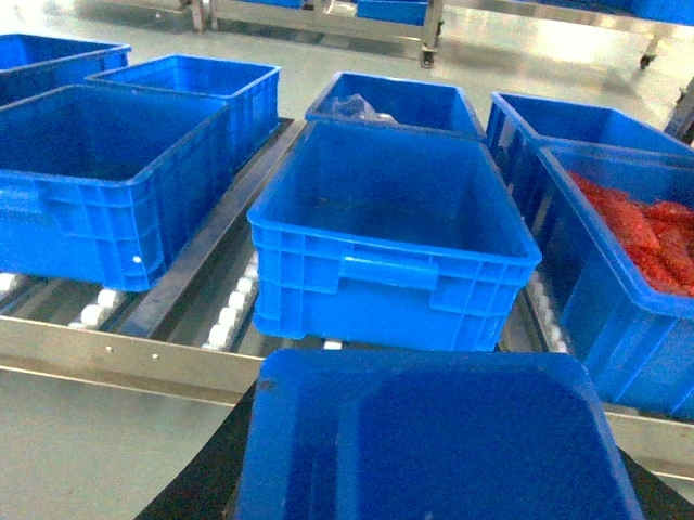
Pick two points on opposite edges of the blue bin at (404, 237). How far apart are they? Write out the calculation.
Physical span ≈ 31.2 cm
Opposite edges: (252, 225), (536, 249)
Span in the image = √((536 − 252)² + (249 − 225)²) = 285 px
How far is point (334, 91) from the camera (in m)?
1.08
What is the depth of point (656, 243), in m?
0.69
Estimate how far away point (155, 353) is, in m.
0.52
